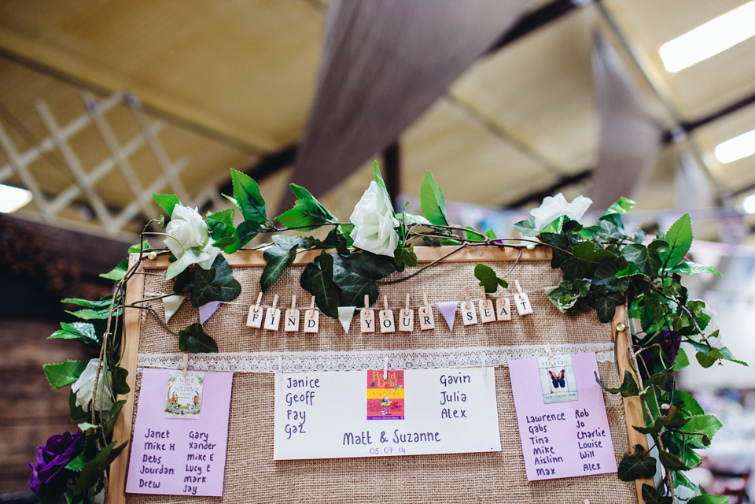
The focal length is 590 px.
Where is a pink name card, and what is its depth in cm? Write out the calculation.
Pixel: (561, 416)
Edges: (545, 358), (578, 475)
Size in pixels = √((578 − 545)² + (475 − 358)²) = 122 px
Actual size ≈ 15.5 cm
Depth = focal length × actual size ÷ size in pixels = 590 × 15.5 ÷ 122 = 75.0 cm
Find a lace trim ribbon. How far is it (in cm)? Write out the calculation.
Pixel: (365, 358)
Edges: (137, 362), (613, 350)
Size in pixels = √((613 − 137)² + (362 − 350)²) = 476 px
Actual size ≈ 62.2 cm
Depth = focal length × actual size ÷ size in pixels = 590 × 62.2 ÷ 476 = 77.1 cm
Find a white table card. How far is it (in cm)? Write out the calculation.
Pixel: (385, 413)
Edges: (275, 416), (497, 409)
Size in pixels = √((497 − 275)² + (416 − 409)²) = 222 px
Actual size ≈ 28.3 cm
Depth = focal length × actual size ÷ size in pixels = 590 × 28.3 ÷ 222 = 75.2 cm
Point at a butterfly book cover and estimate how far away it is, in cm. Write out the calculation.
Pixel: (557, 379)
Edges: (550, 357), (563, 401)
Size in pixels = √((563 − 550)² + (401 − 357)²) = 46 px
Actual size ≈ 5.9 cm
Depth = focal length × actual size ÷ size in pixels = 590 × 5.9 ÷ 46 = 75.7 cm
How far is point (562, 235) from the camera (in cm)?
79.6
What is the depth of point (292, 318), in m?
0.777
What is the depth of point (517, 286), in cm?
79.9
